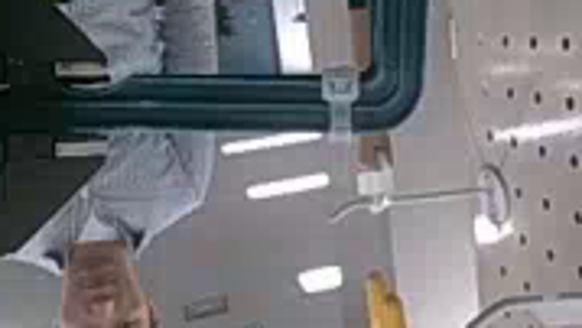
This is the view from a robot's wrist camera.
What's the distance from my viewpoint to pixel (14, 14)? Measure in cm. 12.7 cm
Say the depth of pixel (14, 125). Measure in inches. 5.3 in
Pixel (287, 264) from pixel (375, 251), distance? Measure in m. 1.147 m
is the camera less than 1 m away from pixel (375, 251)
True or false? false
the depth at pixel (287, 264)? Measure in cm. 359.8 cm
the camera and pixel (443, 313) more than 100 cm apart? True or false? true
